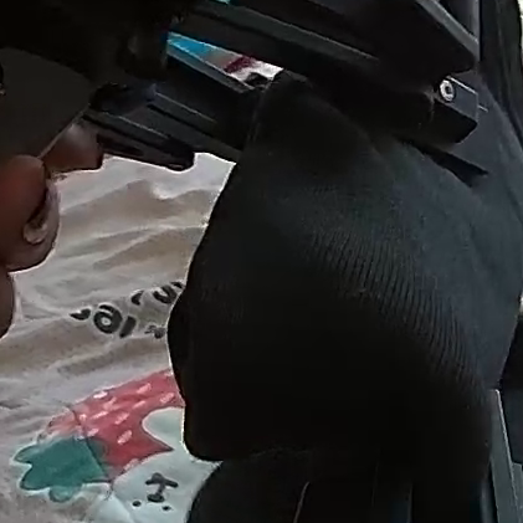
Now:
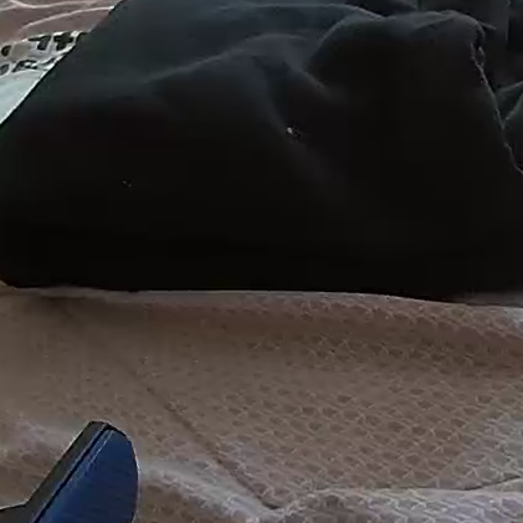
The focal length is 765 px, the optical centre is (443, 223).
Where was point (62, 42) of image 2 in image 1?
hidden
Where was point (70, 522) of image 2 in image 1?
on the gripper
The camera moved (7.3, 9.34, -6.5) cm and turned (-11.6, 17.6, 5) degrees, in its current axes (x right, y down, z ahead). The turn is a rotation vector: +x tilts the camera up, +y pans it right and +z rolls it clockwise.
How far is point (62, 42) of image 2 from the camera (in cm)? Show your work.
In image 1: hidden, so can't triangulate
Depth ≈ 43.7 cm
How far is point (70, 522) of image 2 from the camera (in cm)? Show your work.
In image 1: it moves with the camera, so can't triangulate
Depth ≈ 8.6 cm
